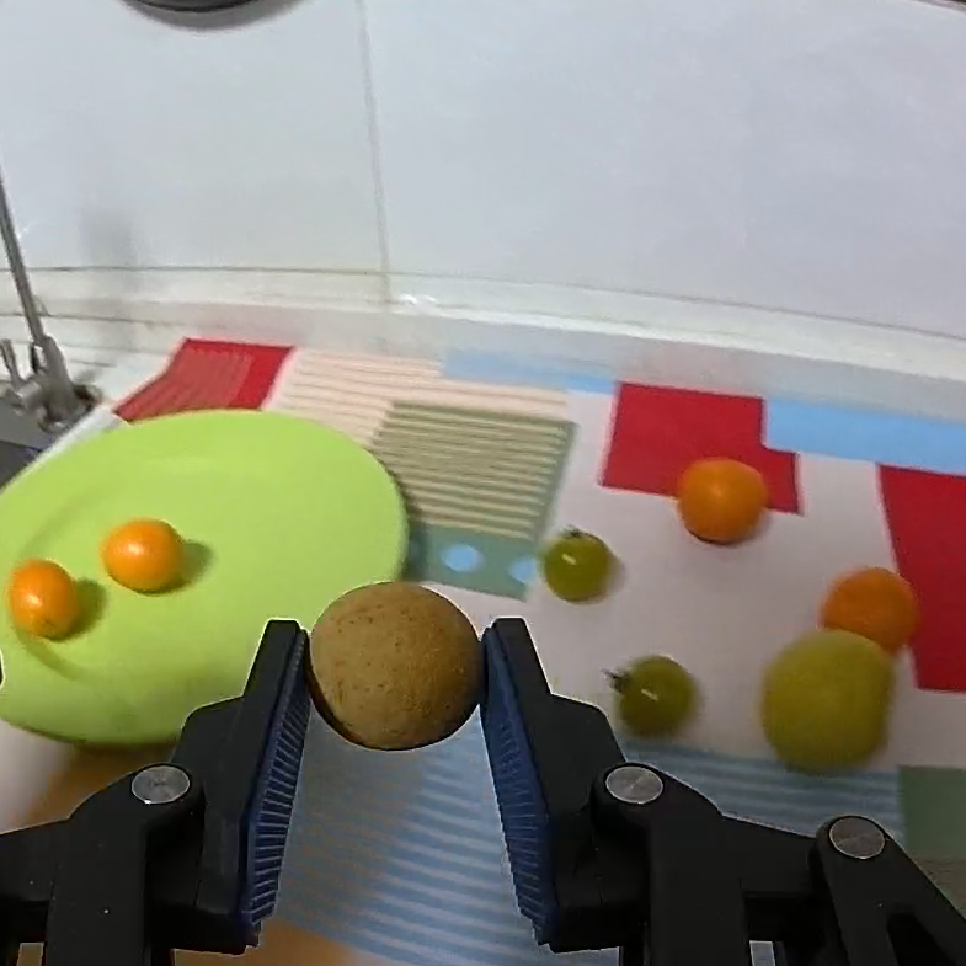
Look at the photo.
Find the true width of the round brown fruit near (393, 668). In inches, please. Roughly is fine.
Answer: 1 in.
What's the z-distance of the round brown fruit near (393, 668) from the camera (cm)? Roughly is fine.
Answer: 10 cm.
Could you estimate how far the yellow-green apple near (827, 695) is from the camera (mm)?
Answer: 203 mm.
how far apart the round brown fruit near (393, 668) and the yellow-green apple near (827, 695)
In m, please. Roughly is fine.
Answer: 0.18 m.
